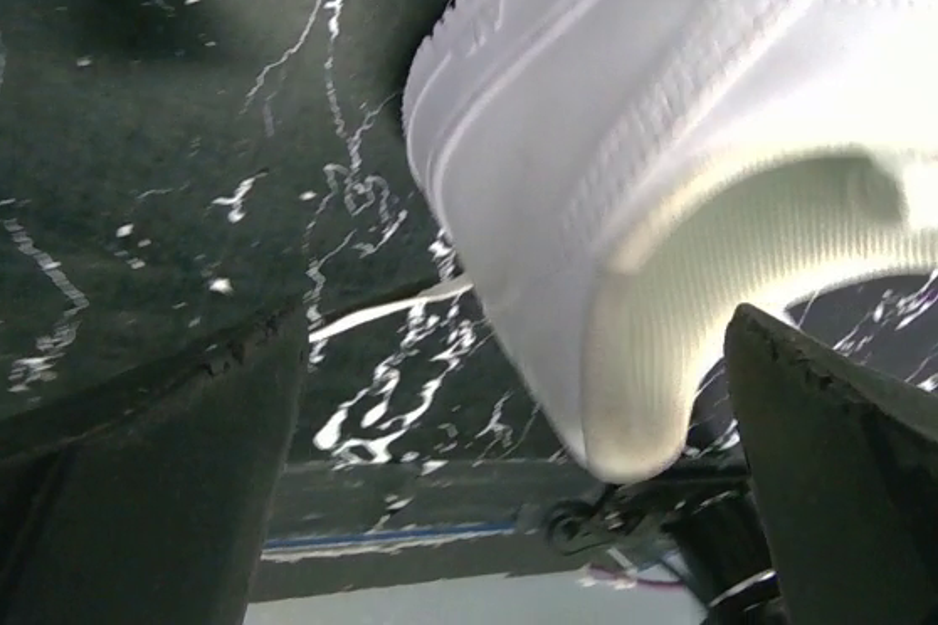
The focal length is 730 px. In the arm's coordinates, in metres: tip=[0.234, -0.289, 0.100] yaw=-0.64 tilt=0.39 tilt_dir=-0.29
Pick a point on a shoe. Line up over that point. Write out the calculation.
Shoe: at (782, 86)
Spot straight below the gripper: (494, 276)
Offset right in the picture ~ 0.051 m
Offset up in the picture ~ 0.043 m
Picture right, in the arm's axes = (cos(yaw), sin(yaw)) = (cos(-0.64), sin(-0.64)) = (0.802, -0.597)
Picture up, in the arm's axes = (-sin(yaw), cos(yaw)) = (0.597, 0.802)
Move = offset right * picture right + offset up * picture up = 0.051 * (0.802, -0.597) + 0.043 * (0.597, 0.802) = (0.067, 0.004) m
Goal = tip + move = (0.234, -0.289) + (0.067, 0.004) = (0.301, -0.285) m
Length of the move = sqrt(0.067**2 + 0.004**2) = 0.067 m
Lined up already (within 0.02 m)? 0.067 >= 0.02, so no
